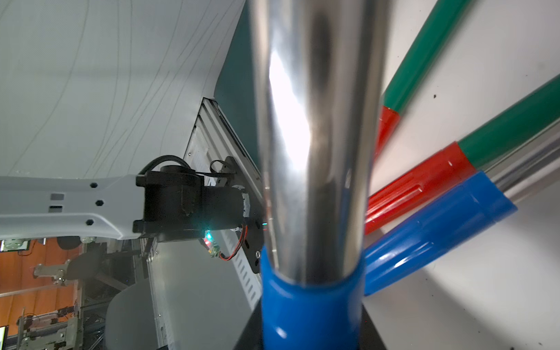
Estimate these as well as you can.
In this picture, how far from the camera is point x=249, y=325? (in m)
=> 0.074 m
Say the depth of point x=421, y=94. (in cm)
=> 18.3 cm
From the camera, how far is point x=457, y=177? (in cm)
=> 15.1 cm
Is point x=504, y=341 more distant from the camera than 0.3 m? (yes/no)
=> no
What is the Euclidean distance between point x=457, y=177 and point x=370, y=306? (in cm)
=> 10.6 cm
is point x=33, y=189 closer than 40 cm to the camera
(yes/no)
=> yes
